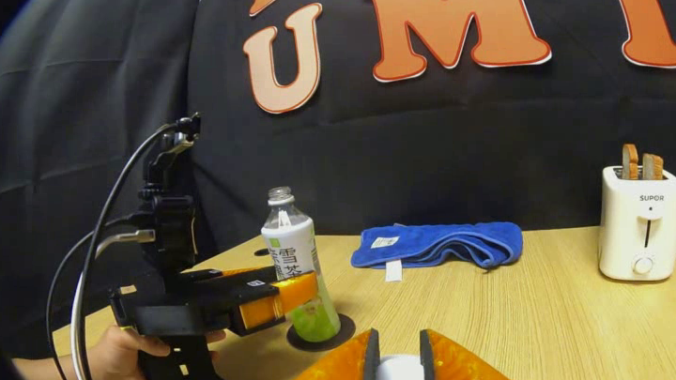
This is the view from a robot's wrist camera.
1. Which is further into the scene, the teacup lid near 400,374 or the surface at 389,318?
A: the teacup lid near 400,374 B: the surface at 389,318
B
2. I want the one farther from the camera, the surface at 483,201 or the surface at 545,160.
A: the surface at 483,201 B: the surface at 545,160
A
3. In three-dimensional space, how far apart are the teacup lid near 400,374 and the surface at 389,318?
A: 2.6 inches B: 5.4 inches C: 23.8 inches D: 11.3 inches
D
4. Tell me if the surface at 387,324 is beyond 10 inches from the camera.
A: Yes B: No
A
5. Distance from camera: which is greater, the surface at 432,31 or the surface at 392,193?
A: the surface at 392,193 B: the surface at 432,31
A
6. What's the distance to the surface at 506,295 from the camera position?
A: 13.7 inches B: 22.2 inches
A
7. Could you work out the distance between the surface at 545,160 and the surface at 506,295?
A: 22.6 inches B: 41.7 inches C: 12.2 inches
C
